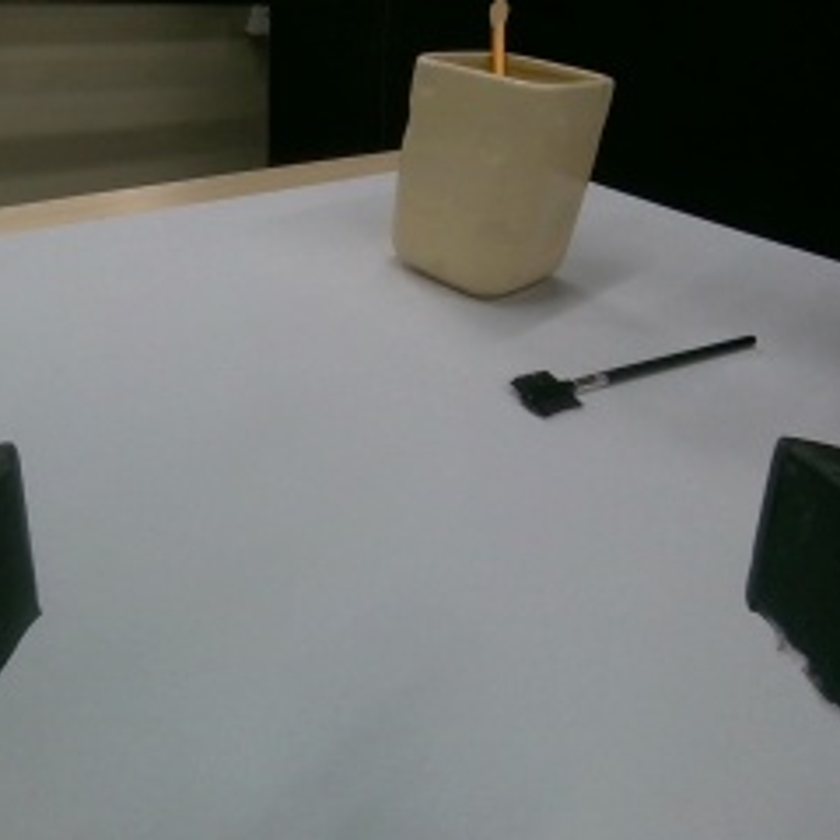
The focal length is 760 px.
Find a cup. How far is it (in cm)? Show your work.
Position in the image: (495, 166)
Endpoints: (399, 157), (581, 190)
Apparent size = √((581 - 399)² + (190 - 157)²) = 185 px
Real size ≈ 9.7 cm
Depth = focal length × real size / apparent size = 760 × 9.7 / 185 = 39.8 cm
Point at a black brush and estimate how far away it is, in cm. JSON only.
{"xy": [624, 372], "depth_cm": 34.8}
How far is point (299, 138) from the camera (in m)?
1.412
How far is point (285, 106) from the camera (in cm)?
139.4
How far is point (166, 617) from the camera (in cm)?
20.9
